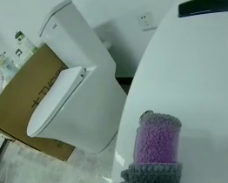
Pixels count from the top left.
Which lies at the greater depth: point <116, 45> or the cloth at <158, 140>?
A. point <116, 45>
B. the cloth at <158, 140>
A.
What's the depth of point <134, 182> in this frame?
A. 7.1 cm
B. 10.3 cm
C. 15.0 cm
A.
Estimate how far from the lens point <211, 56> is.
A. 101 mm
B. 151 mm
B.
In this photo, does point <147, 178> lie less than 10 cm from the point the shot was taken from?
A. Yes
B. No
A.
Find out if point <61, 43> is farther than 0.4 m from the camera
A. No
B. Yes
B.
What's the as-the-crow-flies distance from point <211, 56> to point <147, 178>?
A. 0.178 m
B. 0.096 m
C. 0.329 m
A.
